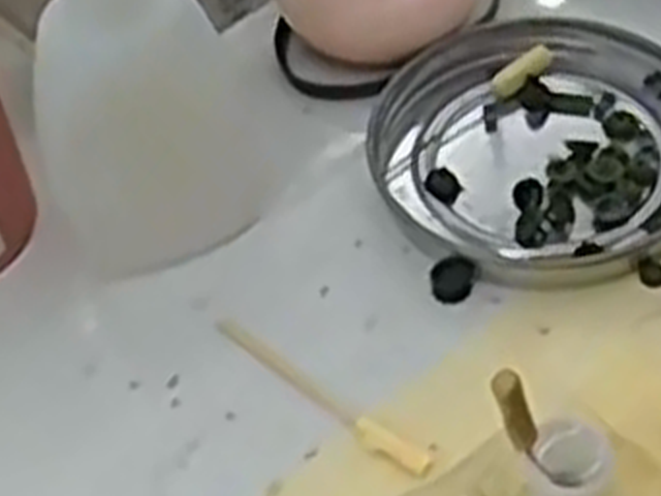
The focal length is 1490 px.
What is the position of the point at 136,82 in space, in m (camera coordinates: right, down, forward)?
(-0.038, -0.033, 0.298)

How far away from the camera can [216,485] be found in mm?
299

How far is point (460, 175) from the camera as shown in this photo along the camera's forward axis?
0.346 meters

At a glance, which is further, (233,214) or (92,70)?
(233,214)

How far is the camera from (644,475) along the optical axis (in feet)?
0.827

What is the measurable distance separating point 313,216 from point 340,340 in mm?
36

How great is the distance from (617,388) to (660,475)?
0.020m

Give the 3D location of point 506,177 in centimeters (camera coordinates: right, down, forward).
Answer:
(4.1, -1.6, 34.3)

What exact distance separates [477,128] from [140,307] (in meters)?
0.091

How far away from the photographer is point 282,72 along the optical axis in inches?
14.66

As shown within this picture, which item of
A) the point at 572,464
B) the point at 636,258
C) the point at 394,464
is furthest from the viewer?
the point at 636,258

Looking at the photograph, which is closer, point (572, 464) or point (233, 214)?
point (572, 464)

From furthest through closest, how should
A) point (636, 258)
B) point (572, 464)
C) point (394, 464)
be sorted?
point (636, 258) > point (394, 464) > point (572, 464)

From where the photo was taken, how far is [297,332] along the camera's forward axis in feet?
1.056

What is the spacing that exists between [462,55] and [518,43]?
14 millimetres

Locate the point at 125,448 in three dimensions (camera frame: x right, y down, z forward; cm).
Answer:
(-4.1, 4.0, 30.7)

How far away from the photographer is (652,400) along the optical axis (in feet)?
0.858

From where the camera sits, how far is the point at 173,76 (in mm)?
303

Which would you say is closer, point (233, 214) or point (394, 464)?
point (394, 464)

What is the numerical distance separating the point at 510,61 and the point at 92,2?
119 millimetres

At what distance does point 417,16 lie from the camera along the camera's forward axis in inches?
14.17

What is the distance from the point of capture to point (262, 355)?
0.318 m

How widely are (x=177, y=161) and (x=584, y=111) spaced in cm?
10.2
